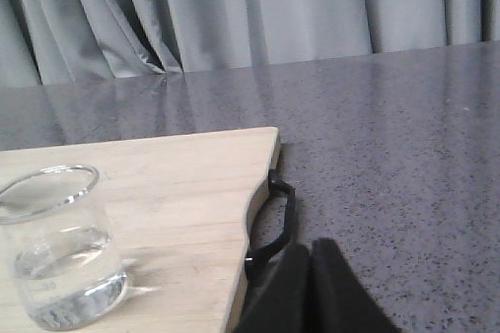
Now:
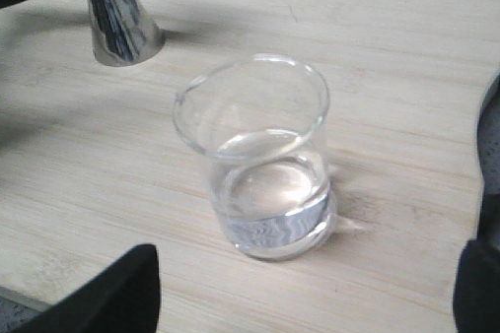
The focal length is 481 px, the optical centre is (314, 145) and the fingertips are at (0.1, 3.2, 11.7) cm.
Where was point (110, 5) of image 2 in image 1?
out of view
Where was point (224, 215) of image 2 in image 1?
[29, 298]
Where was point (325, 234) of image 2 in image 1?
[122, 300]
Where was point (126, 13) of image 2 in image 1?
out of view
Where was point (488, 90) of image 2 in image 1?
[256, 191]
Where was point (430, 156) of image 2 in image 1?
[209, 235]
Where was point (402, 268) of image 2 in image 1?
[182, 304]
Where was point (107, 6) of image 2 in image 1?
out of view
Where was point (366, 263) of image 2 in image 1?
[154, 309]
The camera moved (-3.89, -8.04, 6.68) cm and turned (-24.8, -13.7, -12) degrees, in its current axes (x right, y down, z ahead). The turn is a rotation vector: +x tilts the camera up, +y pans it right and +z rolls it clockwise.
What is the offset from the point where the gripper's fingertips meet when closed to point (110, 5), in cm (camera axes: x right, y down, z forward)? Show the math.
In image 1: out of view, so can't triangulate
Depth ≈ 25.6 cm
Right of the camera ≈ -10.7 cm
Down from the camera ≈ -7.4 cm
From the fingertips = (right, down, depth) − fingertips = (-10.7, -7.4, 25.6) − (0.1, 3.2, 11.7) = (-10.8, -10.6, 13.9) cm
Between the fingers? no
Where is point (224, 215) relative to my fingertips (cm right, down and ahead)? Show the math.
In image 1: (29, 298)
Lens distortion: small
Corrected for the turn = (29, 298) rotated by (24.8, 13.7, 12) degrees = (170, 37)
Shift in y = 37 − 215 = -178 px
Pixels from centre = 37 − 145 = -108 px
Depth = (focal length × move down − pixels from centre × move ahead) ÷ shift = (481 × (-8.04) − (-108) × 6.68) ÷ (-178) = (-3867.24 − (-721.44)) ÷ (-178) = -3145.8 ÷ (-178) = 17.7 cm
Right of the camera = (x − centre x) × depth ÷ focal length = (224 − 314) × 17.7 ÷ 481 = -3.3 cm
Down from the camera = (y − centre y) × depth ÷ focal length = (215 − 145) × 17.7 ÷ 481 = 2.6 cm
From the fingertips = (right, down, depth) − fingertips = (-3.3, 2.6, 17.7) − (0.1, 3.2, 11.7) = (-3.4, -0.6, 6.0) cm
Between the fingers? no
